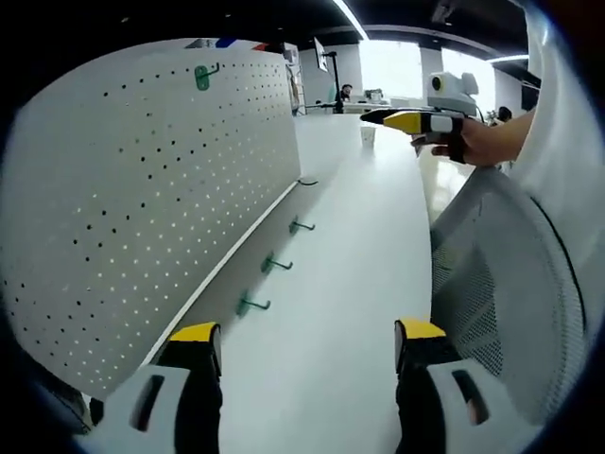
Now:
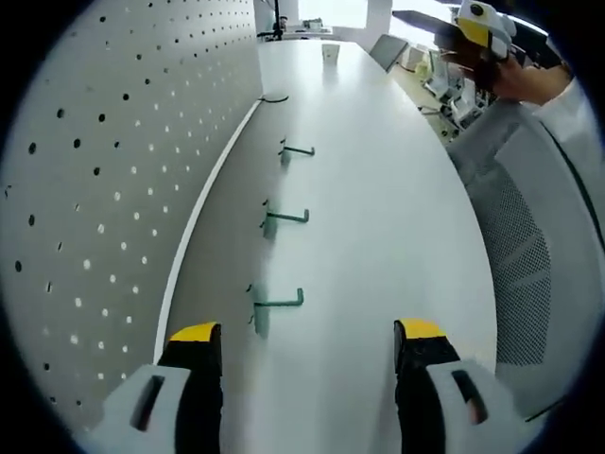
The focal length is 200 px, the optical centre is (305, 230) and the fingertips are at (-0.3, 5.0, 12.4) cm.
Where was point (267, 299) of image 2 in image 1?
[250, 300]
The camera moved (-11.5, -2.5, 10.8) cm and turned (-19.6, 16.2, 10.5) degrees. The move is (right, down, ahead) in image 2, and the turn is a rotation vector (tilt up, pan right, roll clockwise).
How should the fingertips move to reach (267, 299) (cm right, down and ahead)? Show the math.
Match in image 1: (250, 300)
Lens distortion: small
Without the rotation = (250, 300) rotated by (19.6, -16.2, -10.5) degrees = (197, 247)
Disparity in x = 197 - 267 = -70 px
Pixels from centre = 197 - 305 = -108 px
Depth = (focal length × move right - pixels from centre × move ahead) / disparity = (200 × (-11.5) - (-108) × 10.8) / (-70) = (-2300 - (-1166.4)) / (-70) = -1133.6 / (-70) = 16.2 cm
Right of the camera ≈ -3.2 cm
Down from the camera ≈ 5.8 cm
From the fingertips = (right, down, depth) - fingertips = (-3.2, 5.8, 16.2) - (-0.3, 5.0, 12.4) = (-2.9, 0.8, 3.8) cm
Between the fingers? no
